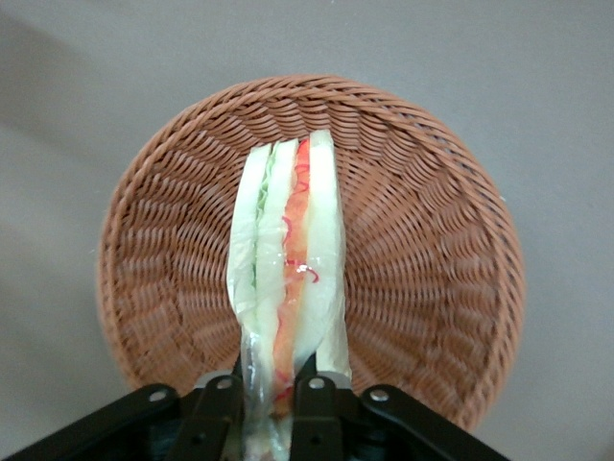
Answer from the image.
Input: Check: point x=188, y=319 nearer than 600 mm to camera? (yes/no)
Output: Yes.
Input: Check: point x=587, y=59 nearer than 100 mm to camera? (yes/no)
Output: No.
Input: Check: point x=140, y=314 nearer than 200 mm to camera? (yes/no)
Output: No.
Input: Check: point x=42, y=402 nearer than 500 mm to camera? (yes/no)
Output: Yes.
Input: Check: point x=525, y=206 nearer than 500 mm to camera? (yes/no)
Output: Yes.
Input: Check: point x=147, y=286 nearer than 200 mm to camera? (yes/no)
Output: No.
